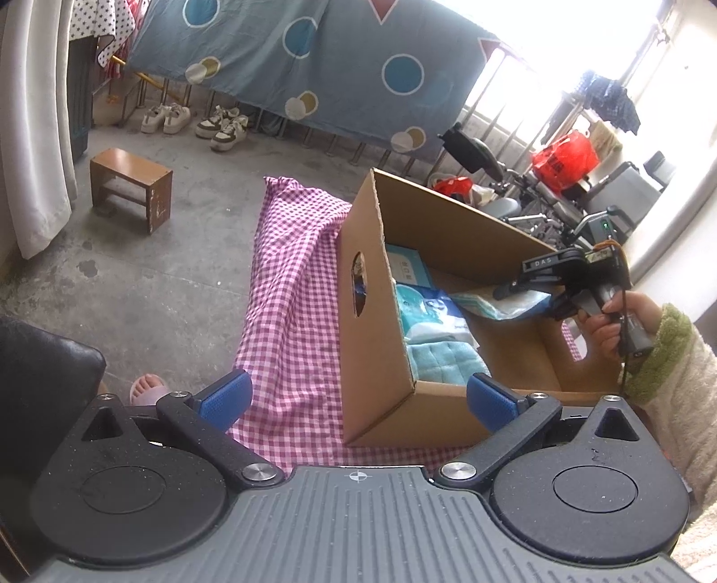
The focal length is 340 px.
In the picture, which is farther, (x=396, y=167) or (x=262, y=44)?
(x=396, y=167)

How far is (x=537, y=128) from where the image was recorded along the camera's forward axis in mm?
1518

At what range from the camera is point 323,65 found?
1280 mm

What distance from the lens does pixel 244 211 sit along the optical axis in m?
1.12

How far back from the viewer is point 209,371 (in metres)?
0.70

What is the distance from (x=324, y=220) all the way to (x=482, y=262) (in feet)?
0.80

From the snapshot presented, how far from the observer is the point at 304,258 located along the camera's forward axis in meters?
0.33

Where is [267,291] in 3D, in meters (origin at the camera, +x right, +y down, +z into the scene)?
(-0.090, -0.003, 0.322)

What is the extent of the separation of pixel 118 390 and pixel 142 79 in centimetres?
154.2

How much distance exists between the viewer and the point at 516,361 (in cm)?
42.9

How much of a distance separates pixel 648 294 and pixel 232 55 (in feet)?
6.39

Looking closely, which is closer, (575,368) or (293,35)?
(575,368)

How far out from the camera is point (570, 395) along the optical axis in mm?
247

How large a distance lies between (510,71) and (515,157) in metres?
0.52

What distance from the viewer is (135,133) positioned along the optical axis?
45.58 inches

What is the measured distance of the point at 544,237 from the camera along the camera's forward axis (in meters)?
1.14

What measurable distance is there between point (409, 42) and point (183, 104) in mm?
1161

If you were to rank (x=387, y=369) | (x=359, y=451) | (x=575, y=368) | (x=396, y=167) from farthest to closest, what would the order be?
(x=396, y=167) > (x=575, y=368) > (x=359, y=451) > (x=387, y=369)

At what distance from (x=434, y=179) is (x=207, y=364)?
5.004 ft

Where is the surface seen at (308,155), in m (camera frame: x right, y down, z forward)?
(-0.257, -0.697, 1.578)

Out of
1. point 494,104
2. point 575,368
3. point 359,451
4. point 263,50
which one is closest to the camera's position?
point 359,451

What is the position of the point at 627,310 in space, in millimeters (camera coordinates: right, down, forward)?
(296, 17, 285)

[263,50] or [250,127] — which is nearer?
[263,50]
